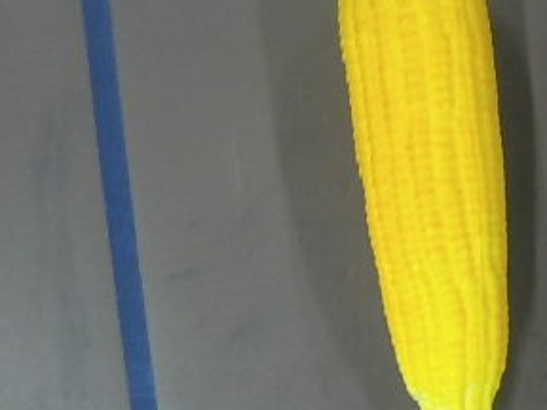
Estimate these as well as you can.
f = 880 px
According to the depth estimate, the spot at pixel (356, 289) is 33.3cm from the camera.
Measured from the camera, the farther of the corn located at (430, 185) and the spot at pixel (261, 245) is the spot at pixel (261, 245).
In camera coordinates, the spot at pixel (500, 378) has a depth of 30.0cm.
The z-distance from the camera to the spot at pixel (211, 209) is 33.6cm.
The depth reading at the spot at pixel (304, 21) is 33.3cm.
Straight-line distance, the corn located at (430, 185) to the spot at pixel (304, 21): 8.5cm.
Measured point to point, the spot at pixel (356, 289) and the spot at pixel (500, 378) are 6.5cm apart.
